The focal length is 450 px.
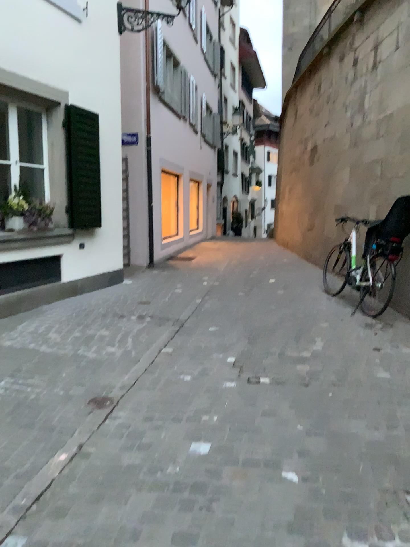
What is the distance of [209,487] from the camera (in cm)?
210

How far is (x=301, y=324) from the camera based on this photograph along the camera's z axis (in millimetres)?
4891

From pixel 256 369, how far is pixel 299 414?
820mm

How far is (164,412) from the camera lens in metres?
2.89

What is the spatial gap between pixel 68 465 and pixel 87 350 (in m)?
1.77

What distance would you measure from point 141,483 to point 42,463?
0.55 m

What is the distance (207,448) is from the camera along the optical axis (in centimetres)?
244

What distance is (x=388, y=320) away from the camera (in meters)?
4.88

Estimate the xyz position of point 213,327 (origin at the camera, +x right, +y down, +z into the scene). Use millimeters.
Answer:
(101, 640, 4879)

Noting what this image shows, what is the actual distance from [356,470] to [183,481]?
0.85 meters

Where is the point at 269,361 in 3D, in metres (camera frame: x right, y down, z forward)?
(0.55, 0.79, 3.81)

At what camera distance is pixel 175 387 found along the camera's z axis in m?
3.30

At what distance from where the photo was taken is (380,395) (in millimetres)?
3084

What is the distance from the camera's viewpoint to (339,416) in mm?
2783

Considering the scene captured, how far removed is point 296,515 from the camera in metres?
1.90

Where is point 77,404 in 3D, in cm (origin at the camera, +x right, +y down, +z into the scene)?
(-84, 90, 300)

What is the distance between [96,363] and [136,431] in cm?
120
